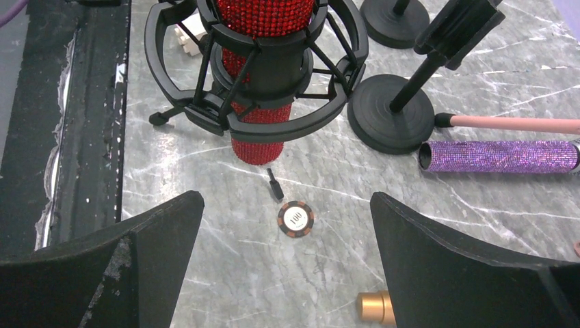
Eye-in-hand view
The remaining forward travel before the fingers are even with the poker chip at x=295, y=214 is 9 cm.
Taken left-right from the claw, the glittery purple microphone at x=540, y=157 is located 30 cm to the right.
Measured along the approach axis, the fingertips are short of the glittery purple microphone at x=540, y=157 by 15 cm.
